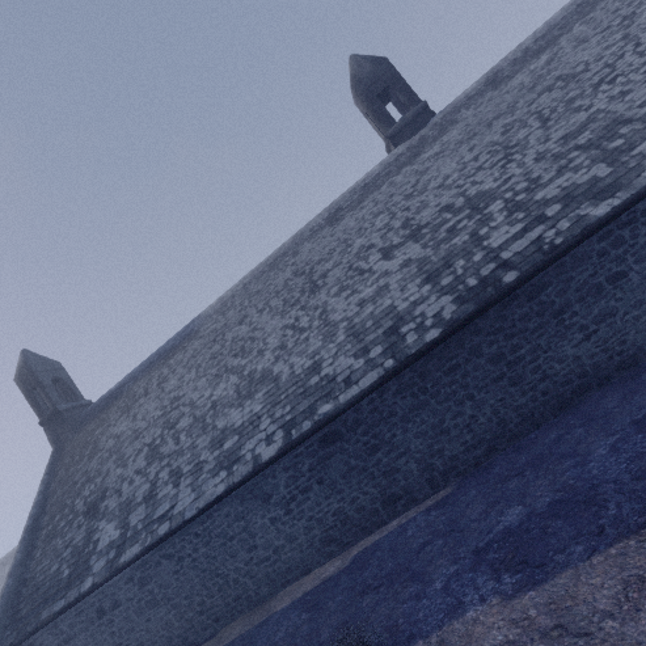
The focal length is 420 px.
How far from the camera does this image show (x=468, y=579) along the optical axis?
5710mm

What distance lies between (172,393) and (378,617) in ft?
35.4

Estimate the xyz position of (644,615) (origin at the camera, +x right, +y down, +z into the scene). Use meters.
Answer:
(2.92, 2.67, 3.62)

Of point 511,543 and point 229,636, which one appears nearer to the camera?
point 511,543

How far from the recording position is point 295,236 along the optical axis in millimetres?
16790

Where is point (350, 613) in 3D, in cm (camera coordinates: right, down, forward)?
(47, 507, 692)

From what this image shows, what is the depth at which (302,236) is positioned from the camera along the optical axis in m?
16.6

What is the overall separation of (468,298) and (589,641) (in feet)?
22.1

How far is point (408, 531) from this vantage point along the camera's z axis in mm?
8461

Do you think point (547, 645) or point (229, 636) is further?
point (229, 636)

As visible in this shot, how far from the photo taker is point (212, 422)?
12301mm

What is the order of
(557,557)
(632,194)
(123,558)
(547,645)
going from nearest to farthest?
(547,645), (557,557), (632,194), (123,558)

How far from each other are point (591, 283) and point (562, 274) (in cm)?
59

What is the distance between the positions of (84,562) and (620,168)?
1708cm

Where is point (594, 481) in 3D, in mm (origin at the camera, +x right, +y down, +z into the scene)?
(3943, 2321, 5937)

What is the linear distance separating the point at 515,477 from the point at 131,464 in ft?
38.5

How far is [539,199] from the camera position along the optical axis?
10023mm

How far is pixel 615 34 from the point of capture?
1253 centimetres

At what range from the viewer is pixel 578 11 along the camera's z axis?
14663 mm

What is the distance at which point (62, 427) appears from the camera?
17990mm

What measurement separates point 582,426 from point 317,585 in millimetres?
6452

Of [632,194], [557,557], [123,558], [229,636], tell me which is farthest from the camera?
[123,558]

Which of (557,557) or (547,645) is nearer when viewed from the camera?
(547,645)
